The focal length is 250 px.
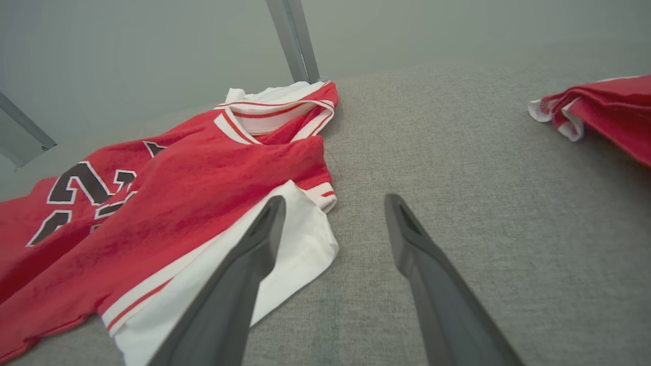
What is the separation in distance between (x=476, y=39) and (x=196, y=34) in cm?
66.5

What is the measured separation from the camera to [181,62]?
0.657 meters

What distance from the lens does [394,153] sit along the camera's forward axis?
0.198m

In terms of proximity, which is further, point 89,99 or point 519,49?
point 89,99

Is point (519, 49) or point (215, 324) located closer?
point (215, 324)

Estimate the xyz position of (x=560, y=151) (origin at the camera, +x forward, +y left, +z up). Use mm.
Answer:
(164, -161, 21)

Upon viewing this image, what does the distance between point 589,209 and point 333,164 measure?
0.528ft

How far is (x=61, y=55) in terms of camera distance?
2.168ft

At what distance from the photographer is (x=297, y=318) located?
5.18 inches

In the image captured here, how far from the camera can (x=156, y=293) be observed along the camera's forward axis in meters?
0.145

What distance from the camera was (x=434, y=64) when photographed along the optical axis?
0.309 metres

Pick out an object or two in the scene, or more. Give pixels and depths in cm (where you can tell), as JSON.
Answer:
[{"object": "collar", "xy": [275, 115], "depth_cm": 25.1}, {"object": "folded garment", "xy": [605, 111]}]

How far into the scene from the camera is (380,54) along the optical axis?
612 mm

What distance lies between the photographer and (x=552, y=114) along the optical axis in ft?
0.571

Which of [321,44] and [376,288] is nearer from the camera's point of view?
[376,288]

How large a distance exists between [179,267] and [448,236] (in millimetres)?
164

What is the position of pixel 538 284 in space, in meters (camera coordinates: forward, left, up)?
(0.116, -0.103, -0.049)

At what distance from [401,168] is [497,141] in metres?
0.074
